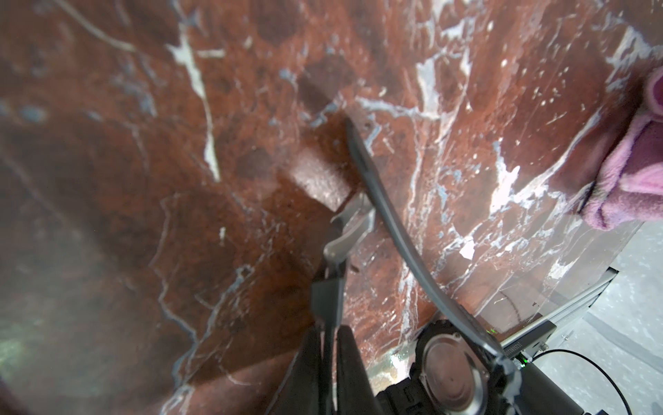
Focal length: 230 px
Prompt: How far would I have to move to get from the spot at column 571, row 150 to the spot at column 425, row 371 in a straight line? (Unit: cm) A rough figure will do. Just the number.
Response: 14

Prompt: How much distance lies between the spot at column 314, row 243 and the spot at column 588, row 256, point to point? (Unit: cm) A rough figure will do. Just the number.
Response: 35

Prompt: Roughly how far is the spot at column 520, row 347 from the spot at column 601, row 306 in the actual scene? (Unit: cm) A rough figure will do. Just the number.
Response: 31

Prompt: Estimate the distance between the camera and the spot at column 588, row 256. (Unit: cm) A rough figure will do. Just the number.
Response: 26

Prompt: How far from the camera would you say the spot at column 314, row 243 is? (Unit: cm) A rough figure will do. Just the number.
Response: 8

Prompt: What distance is the spot at column 425, row 371 from the camera at? (Unit: cm) A rough figure will do. Just the number.
Response: 14

